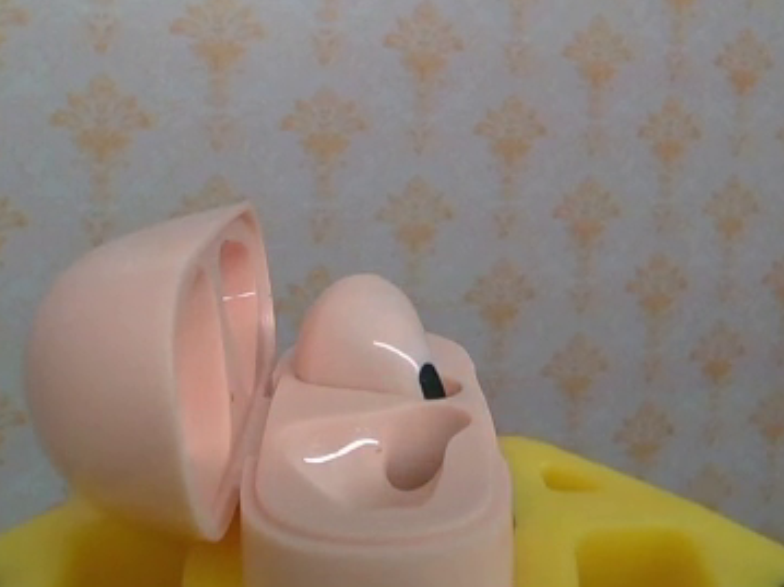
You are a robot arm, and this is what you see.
Tell me the width of the pale pink earbud in the real world. Reply in plain English.

The pale pink earbud: about 0.5 inches.

For this image, determine the depth of the pale pink charging case. Reply in plain English.

Somewhere near 2.2 inches.

Distance between the pale pink earbud at (361,341) and the pale pink charging case at (147,422) please
Reply in plain English.

Somewhere around 1.1 inches.

